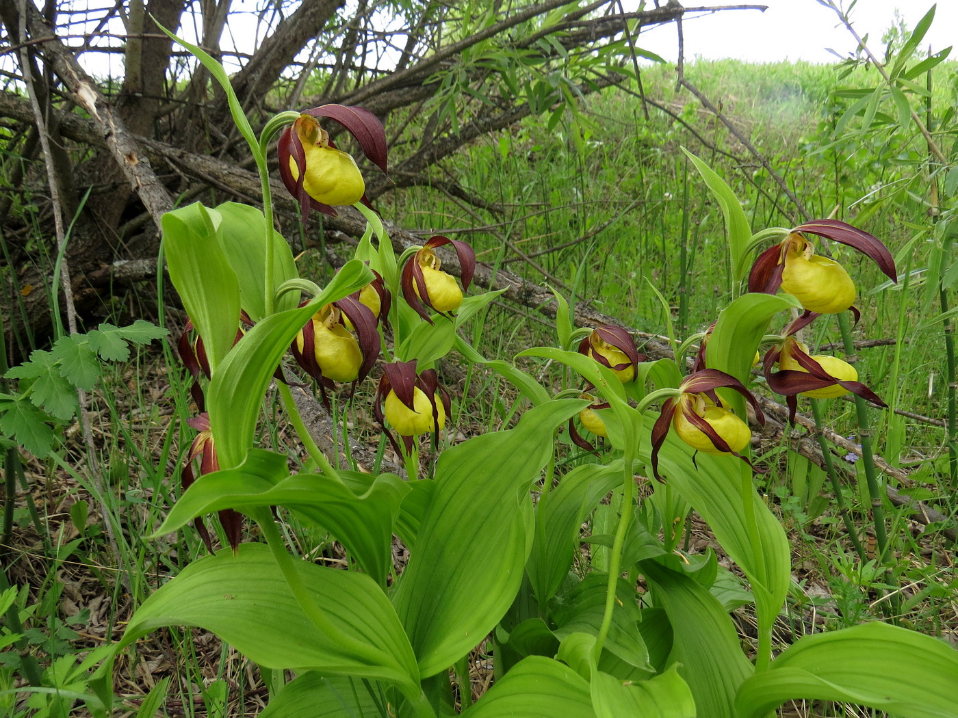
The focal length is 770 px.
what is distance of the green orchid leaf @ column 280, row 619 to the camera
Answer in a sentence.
I'd say 0.386 metres.
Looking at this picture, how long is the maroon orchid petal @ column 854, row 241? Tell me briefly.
Maybe 0.049 metres.
